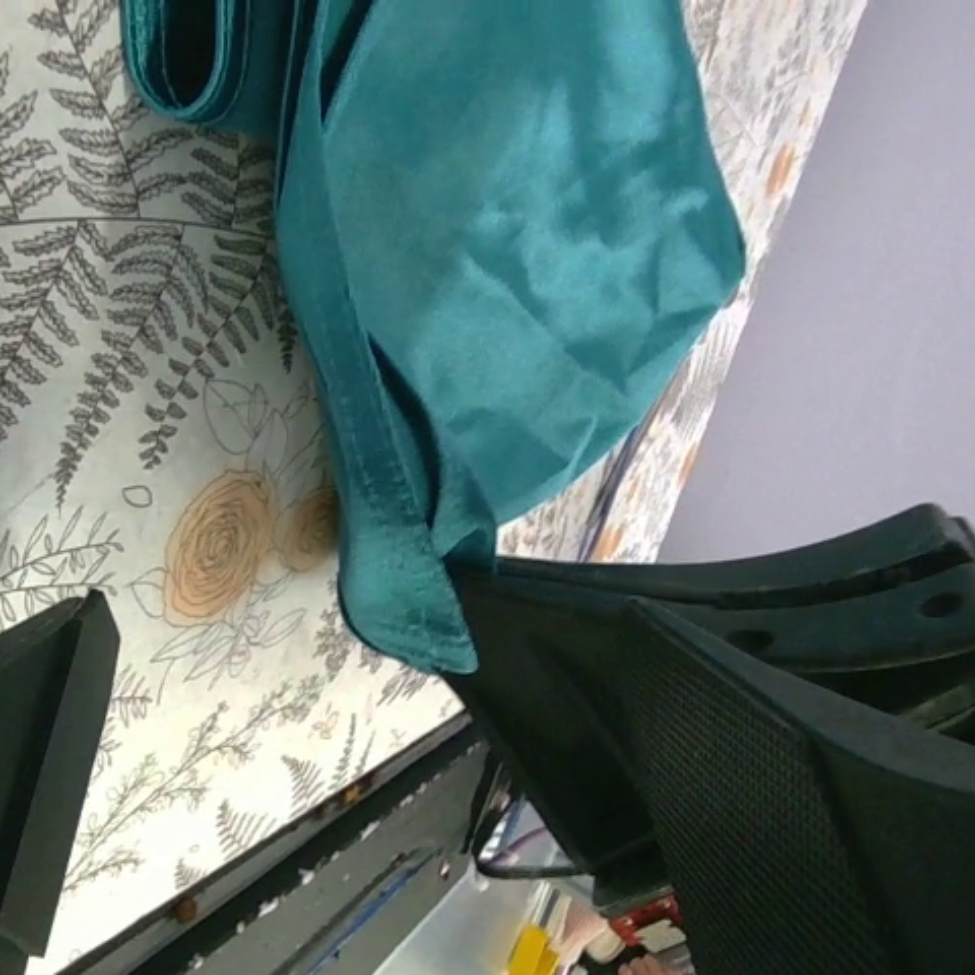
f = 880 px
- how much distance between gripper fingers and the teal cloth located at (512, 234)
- 14.6 centimetres
